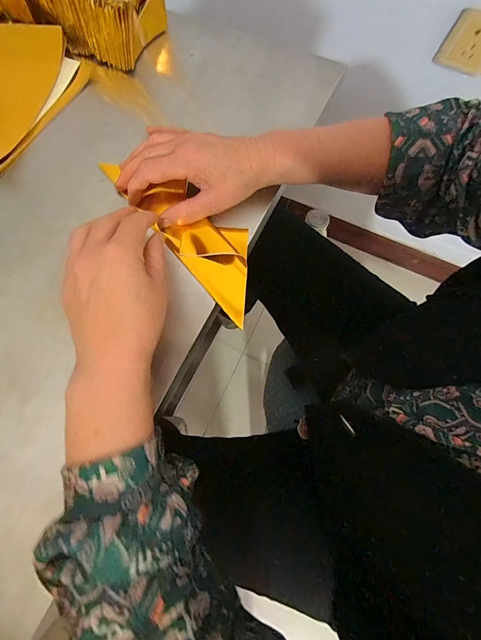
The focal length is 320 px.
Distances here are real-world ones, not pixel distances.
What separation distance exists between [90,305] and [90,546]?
13.3 centimetres

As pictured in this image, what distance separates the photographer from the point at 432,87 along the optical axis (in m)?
0.62

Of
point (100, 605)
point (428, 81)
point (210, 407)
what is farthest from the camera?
point (210, 407)

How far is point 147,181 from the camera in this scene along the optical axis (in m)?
0.29

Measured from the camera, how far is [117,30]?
320 mm

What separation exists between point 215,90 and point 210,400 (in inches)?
33.02

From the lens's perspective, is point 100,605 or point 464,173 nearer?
point 100,605

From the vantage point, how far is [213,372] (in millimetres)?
1039

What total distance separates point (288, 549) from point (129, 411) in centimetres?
30.5

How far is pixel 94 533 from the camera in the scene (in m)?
0.18

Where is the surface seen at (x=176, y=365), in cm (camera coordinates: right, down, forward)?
(-7.7, 4.9, 38.1)

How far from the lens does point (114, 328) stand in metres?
0.21

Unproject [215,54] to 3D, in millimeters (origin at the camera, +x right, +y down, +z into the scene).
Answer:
(-35, -349, 377)

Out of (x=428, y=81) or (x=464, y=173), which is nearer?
(x=464, y=173)

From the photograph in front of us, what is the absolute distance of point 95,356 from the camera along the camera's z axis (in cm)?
20.8

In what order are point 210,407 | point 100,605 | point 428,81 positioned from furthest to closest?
point 210,407 → point 428,81 → point 100,605

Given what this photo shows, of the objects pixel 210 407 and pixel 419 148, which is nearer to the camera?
pixel 419 148

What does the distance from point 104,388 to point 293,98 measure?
383 millimetres

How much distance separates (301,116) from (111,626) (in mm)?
463

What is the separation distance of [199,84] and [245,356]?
796mm

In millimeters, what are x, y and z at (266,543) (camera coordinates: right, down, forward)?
(26, 247, 403)

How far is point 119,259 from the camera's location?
0.22 metres

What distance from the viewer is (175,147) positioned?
0.29m
